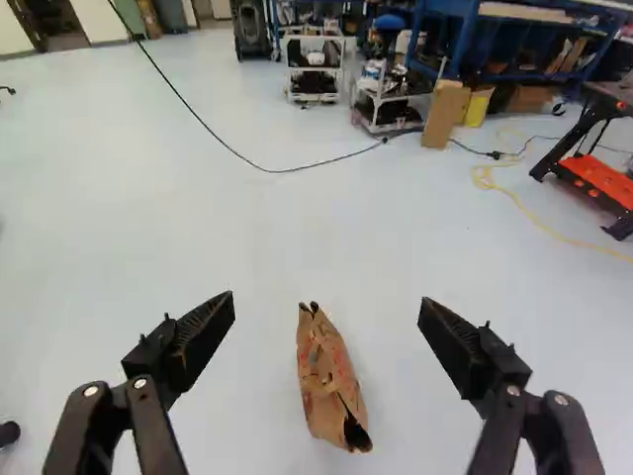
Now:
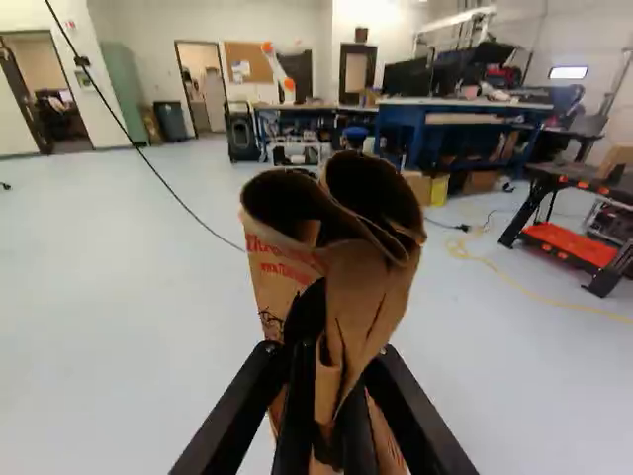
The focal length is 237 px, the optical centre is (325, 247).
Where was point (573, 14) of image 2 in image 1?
out of view
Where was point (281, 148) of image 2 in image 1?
[297, 43]
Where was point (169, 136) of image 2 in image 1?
[167, 25]
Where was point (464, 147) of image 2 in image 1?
[519, 53]
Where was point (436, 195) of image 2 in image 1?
[473, 113]
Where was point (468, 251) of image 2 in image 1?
[493, 182]
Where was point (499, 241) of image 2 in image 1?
[530, 173]
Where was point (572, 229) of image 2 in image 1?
[613, 165]
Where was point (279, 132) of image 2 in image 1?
[295, 19]
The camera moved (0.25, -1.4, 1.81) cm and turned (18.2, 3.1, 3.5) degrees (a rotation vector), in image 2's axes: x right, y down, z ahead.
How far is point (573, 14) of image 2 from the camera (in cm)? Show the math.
In image 1: out of view, so can't triangulate
Depth ≈ 381.9 cm
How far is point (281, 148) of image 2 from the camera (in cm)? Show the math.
In image 1: (297, 43)
Lens distortion: small
With the camera's turn undone = (297, 43) rotated by (-18.2, -3.1, -3.5) degrees = (282, 150)
Shift in y = 150 − 148 = 2 px, too small to triangulate
Depth ≈ 220.0 cm
